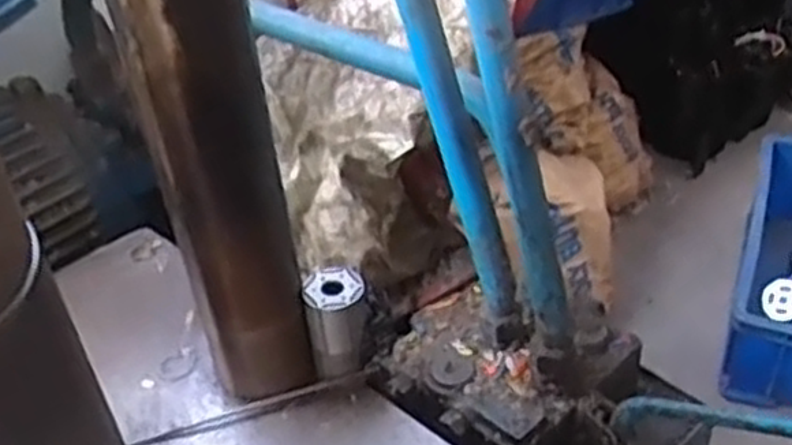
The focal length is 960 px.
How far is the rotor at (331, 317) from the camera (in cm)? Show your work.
Endpoints: (328, 268), (349, 374)
Real size ≈ 7.0 cm
Size in pixels = sqrt((349 - 328)^2 + (374 - 268)^2) = 108 px
Depth = focal length * real size / size in pixels = 960 * 7.0 / 108 = 62.2 cm
